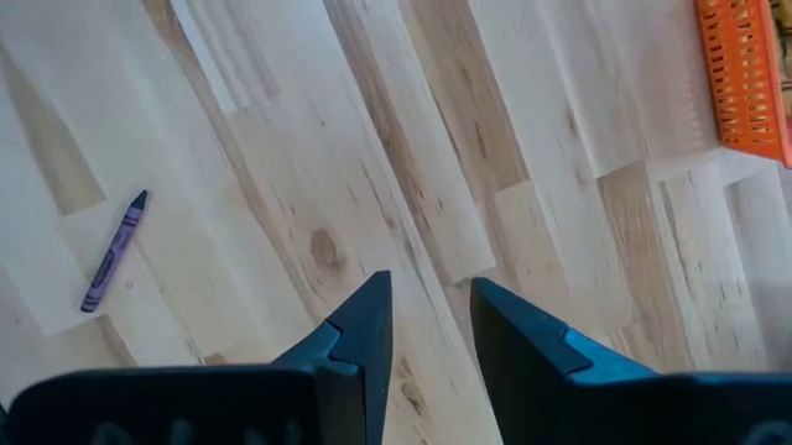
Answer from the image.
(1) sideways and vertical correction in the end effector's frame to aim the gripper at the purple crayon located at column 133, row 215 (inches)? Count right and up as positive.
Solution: [-7.5, -1.3]
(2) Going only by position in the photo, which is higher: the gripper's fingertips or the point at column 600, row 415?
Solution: the gripper's fingertips
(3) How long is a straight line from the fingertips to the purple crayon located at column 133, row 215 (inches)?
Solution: 9.7
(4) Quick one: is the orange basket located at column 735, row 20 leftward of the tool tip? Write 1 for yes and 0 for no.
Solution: 0
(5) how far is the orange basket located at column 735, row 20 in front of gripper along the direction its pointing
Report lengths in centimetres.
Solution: 17.7
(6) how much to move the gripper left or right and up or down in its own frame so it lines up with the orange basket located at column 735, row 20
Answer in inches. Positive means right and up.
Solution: [7.6, 3.4]
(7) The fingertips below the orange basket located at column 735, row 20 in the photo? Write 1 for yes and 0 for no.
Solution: 1
